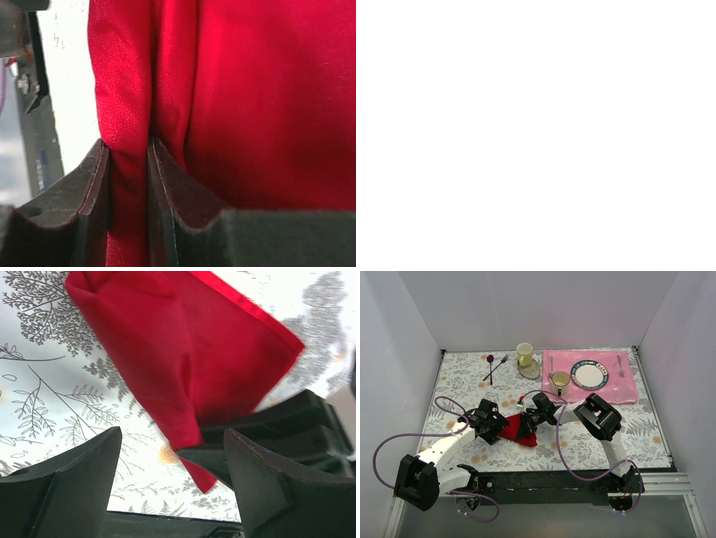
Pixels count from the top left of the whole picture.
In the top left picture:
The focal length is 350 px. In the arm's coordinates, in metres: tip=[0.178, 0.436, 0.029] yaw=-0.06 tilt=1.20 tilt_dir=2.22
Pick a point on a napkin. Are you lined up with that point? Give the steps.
Napkin: pixel (278, 59)
Going straight down, the gripper lands at: (160, 141)
Offset right in the image ~ 0.061 m
Offset up in the image ~ 0.035 m
Image right, in the arm's axes = (cos(yaw), sin(yaw)) = (cos(-0.06), sin(-0.06)) = (0.998, -0.060)
Image up, in the arm's axes = (-sin(yaw), cos(yaw)) = (0.060, 0.998)
Move = offset right * image right + offset up * image up = 0.061 * (0.998, -0.060) + 0.035 * (0.060, 0.998) = (0.063, 0.031) m
New position = tip + move = (0.178, 0.436) + (0.063, 0.031) = (0.241, 0.467) m
Length of the move = sqrt(0.063**2 + 0.031**2) = 0.070 m
Lined up (within 0.02 m)? 0.070 >= 0.02, so no
